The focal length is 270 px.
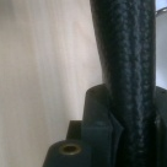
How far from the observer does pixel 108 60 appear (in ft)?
0.299

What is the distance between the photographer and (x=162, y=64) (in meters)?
0.292

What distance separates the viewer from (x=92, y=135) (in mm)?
78

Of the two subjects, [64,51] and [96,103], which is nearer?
[96,103]

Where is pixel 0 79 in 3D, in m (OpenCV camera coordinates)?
(-0.088, -0.004, 0.292)

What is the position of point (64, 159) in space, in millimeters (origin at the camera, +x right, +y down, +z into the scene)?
(-5, 19, 67)

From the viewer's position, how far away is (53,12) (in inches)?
12.81

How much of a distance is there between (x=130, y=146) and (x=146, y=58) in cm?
3.0

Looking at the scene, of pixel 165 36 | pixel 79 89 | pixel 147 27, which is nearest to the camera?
pixel 147 27

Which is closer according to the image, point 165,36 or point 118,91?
point 118,91

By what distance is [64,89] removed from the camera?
29.6 cm

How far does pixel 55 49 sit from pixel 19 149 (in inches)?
4.59

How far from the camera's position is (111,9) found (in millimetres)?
88

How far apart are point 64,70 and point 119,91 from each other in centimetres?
21.8

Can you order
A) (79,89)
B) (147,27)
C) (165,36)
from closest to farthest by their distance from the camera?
(147,27)
(165,36)
(79,89)

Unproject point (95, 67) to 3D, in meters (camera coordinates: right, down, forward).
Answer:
(0.014, -0.019, 0.309)

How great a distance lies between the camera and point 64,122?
284mm

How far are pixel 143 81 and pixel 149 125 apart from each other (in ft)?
0.048

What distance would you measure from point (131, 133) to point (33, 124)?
20.8 cm

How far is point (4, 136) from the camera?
273mm

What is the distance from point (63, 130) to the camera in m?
0.281
